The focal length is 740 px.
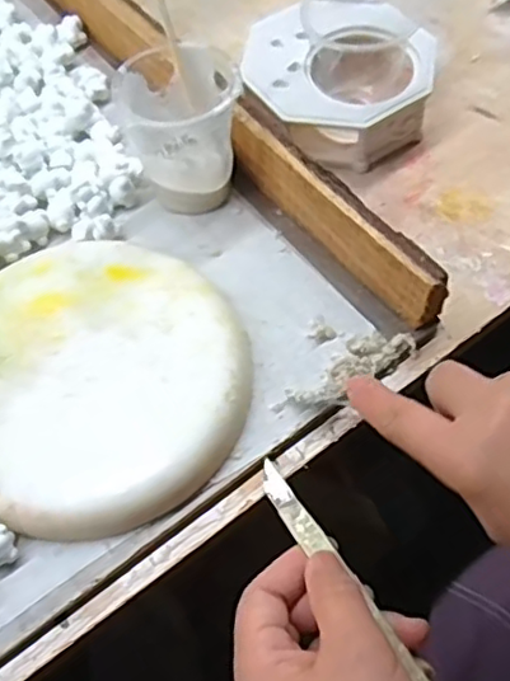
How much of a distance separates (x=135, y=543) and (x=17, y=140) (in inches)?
10.31

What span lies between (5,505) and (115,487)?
51 millimetres

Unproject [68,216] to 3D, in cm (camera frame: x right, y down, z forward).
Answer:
(-10.9, -7.2, 43.3)

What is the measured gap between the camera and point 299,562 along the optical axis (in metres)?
0.326

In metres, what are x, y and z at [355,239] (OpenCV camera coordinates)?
(0.053, -0.053, 0.395)

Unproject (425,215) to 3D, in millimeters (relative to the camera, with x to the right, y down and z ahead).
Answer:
(101, -74, 445)

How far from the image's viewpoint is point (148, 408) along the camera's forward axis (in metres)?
0.355

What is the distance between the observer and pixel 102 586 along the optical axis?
1.084 ft

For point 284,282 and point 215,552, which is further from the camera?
point 215,552

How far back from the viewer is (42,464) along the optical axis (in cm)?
34.3

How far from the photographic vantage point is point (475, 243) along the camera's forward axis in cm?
43.1

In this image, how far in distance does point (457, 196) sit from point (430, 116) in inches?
2.68

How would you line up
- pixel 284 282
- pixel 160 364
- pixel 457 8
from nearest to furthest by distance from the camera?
1. pixel 160 364
2. pixel 284 282
3. pixel 457 8

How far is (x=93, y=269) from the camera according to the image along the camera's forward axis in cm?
39.7

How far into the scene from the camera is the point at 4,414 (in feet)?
1.173

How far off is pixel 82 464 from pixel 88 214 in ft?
0.523

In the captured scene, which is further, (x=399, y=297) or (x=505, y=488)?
(x=399, y=297)

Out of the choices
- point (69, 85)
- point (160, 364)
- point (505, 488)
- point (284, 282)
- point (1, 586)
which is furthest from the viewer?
point (69, 85)

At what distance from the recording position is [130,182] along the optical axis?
1.447 feet

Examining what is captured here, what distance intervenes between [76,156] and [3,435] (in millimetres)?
190

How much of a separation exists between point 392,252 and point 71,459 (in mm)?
187

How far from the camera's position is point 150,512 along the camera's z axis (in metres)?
0.339

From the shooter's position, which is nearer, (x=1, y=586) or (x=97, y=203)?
(x=1, y=586)
